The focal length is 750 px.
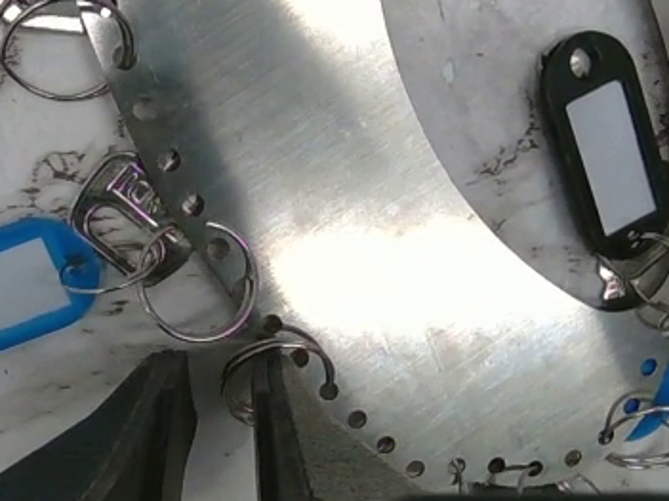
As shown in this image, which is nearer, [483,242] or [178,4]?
[178,4]

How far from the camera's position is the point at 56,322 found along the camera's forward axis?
0.14 m

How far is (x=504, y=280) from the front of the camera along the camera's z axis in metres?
0.16

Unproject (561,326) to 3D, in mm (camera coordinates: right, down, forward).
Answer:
(49, 17, 167)

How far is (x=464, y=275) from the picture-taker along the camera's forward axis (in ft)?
0.52

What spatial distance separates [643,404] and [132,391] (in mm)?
121

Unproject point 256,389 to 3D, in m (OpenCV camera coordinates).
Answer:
(-0.014, 0.025, 0.130)

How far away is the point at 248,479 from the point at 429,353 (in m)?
0.05

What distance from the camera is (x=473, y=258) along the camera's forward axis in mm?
158

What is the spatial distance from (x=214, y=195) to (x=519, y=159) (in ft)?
0.21

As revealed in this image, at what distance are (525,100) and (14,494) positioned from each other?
12.3 centimetres

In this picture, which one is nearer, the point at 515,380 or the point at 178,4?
the point at 178,4

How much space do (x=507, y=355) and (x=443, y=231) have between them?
0.106 feet

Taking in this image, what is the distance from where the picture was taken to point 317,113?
142 millimetres

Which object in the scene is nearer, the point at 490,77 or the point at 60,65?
the point at 60,65

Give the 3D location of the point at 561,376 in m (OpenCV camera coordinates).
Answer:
(0.050, 0.028, 0.170)

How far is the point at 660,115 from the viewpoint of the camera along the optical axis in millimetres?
167

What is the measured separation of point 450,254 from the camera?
156 mm

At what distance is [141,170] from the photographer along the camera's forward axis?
13.8cm

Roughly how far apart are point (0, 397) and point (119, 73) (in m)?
0.07

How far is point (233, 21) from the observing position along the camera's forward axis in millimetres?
134
